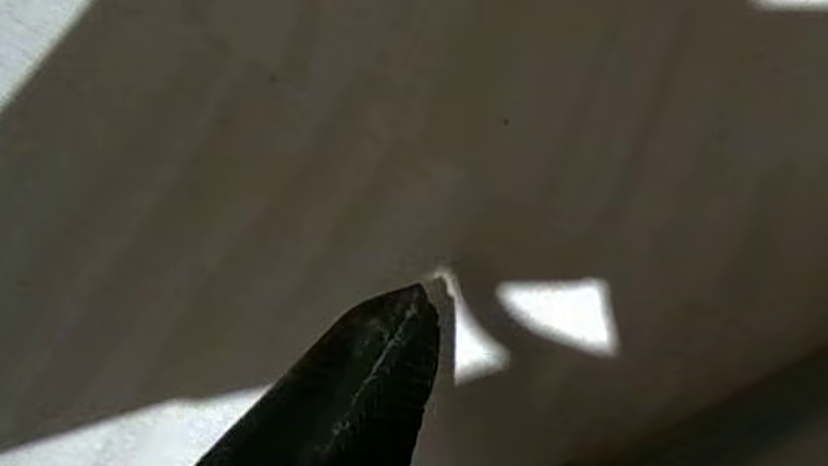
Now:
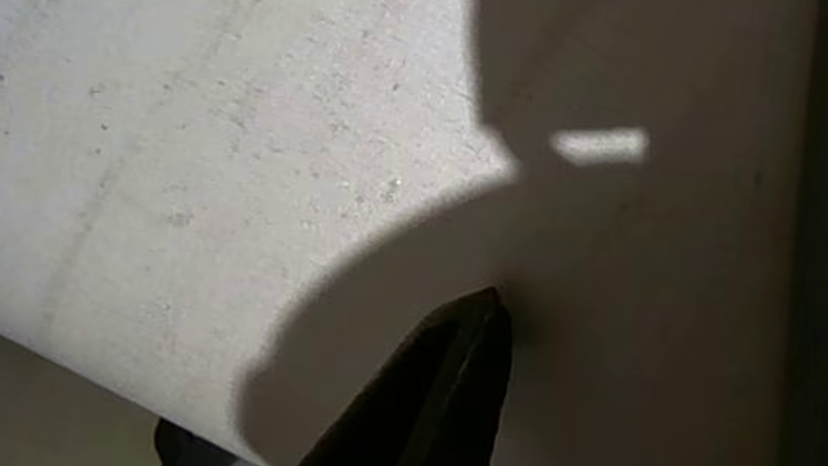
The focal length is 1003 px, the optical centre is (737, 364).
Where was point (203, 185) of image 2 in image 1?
out of view
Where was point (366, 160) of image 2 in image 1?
out of view
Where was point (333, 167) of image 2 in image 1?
out of view
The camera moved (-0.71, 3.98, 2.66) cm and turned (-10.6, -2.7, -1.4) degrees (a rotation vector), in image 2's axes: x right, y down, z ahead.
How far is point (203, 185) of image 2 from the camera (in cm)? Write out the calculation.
Match in image 1: out of view, so can't triangulate
Depth ~ 12.1 cm
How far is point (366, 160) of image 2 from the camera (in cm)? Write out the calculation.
Match in image 1: out of view, so can't triangulate
Depth ~ 11.9 cm
